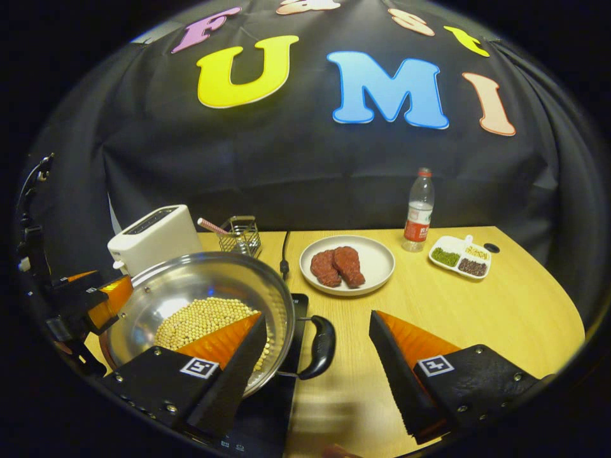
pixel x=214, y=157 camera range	540 millimetres
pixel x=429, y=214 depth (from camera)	420 millimetres
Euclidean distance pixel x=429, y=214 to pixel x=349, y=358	390 millimetres
